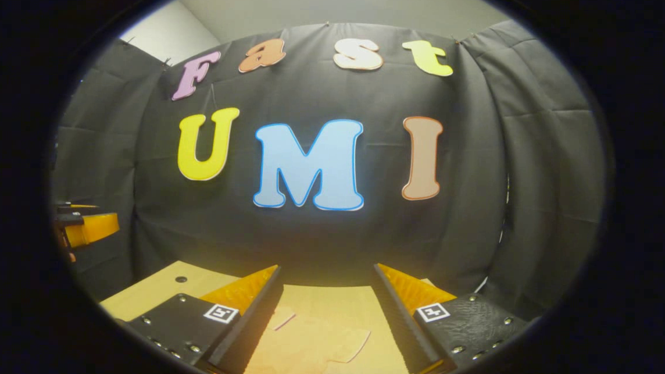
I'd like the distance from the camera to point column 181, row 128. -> About 616mm
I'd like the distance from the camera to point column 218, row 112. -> About 643mm
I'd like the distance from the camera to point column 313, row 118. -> About 628mm
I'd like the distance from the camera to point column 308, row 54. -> About 679mm
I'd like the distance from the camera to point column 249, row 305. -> About 78mm
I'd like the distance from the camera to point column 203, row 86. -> About 662mm
